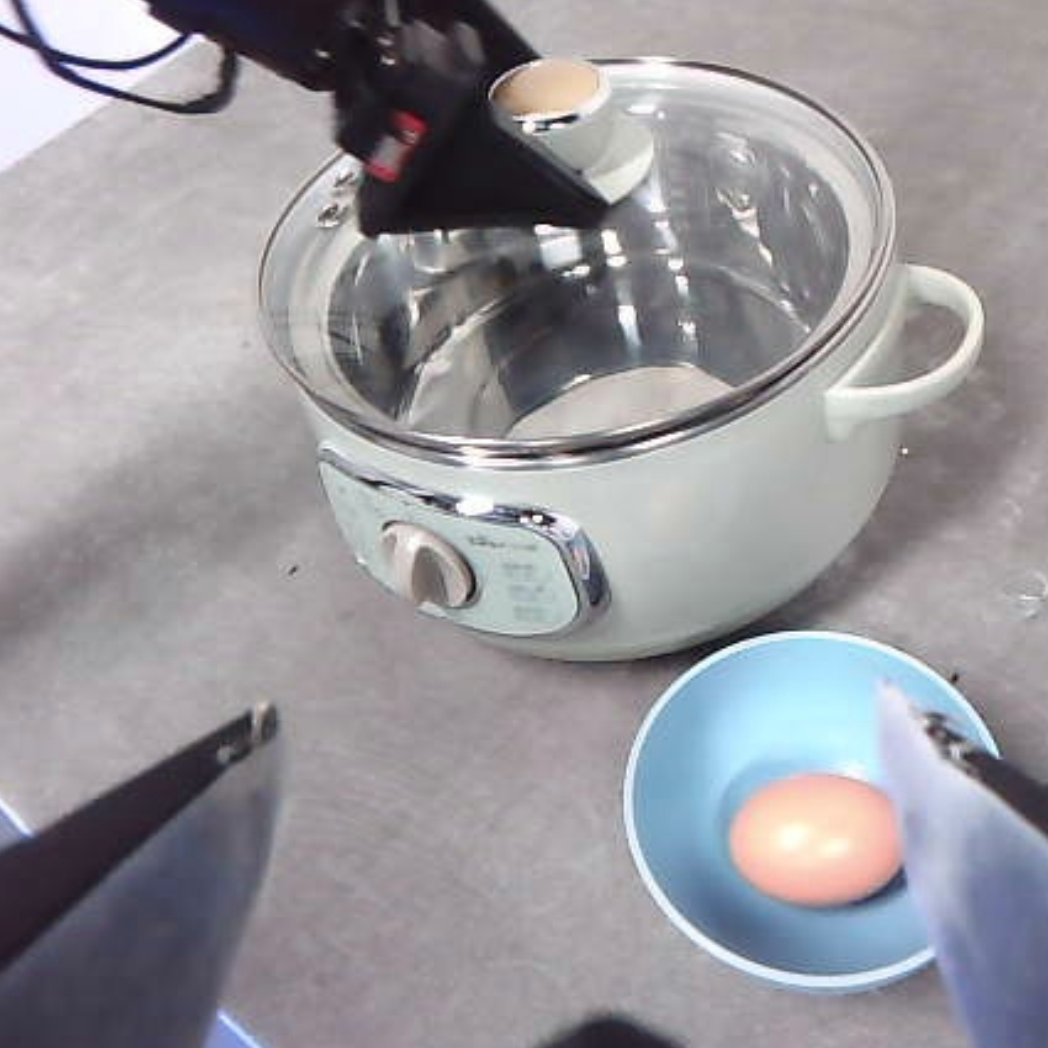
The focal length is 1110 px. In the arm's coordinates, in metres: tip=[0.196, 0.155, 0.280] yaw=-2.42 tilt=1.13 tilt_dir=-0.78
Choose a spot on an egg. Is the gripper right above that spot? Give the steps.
Egg: pixel (814, 834)
Going straight down, the gripper lands: below the image
Error right in the image ≈ 0.045 m
Error up in the image ≈ 0.101 m
Image right, in the arm's axes = (cos(yaw), sin(yaw)) = (cos(-2.42), sin(-2.42)) = (-0.751, -0.661)
Image up, in the arm's axes = (-sin(yaw), cos(yaw)) = (0.661, -0.751)
Move = error right × image right + error up × image up = 0.045 × (-0.751, -0.661) + 0.101 × (0.661, -0.751) = (0.033, -0.106) m
Target = tip + move = (0.196, 0.155) + (0.033, -0.106) = (0.229, 0.049) m
Distance to move = √(0.033² + (-0.106)²) = 0.111 m
Lined up (within 0.02 m)? 0.111 ≥ 0.02, so no
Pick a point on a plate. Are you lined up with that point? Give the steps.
Plate: pixel (681, 782)
Going straight down, the gripper lands: below the image
Error right in the image ≈ 0.002 m
Error up in the image ≈ 0.126 m
Image right, in the arm's axes = (cos(yaw), sin(yaw)) = (cos(-2.42), sin(-2.42)) = (-0.751, -0.661)
Image up, in the arm's axes = (-sin(yaw), cos(yaw)) = (0.661, -0.751)
Move = error right × image right + error up × image up = 0.002 × (-0.751, -0.661) + 0.126 × (0.661, -0.751) = (0.082, -0.096) m
Target = tip + move = (0.196, 0.155) + (0.082, -0.096) = (0.278, 0.059) m
Distance to move = √(0.082² + (-0.096)²) = 0.126 m
Lined up (within 0.02 m)? 0.126 ≥ 0.02, so no
